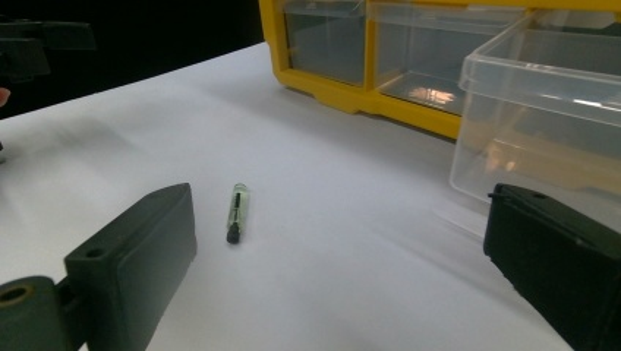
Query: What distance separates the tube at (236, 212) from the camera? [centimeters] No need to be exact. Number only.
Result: 22
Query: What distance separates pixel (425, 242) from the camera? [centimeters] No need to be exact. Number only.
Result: 19
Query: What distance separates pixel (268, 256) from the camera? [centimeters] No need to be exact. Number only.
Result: 19
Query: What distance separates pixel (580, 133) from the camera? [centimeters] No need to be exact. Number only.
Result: 13
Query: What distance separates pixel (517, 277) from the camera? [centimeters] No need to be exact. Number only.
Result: 8
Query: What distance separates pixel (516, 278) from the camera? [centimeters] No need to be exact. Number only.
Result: 8
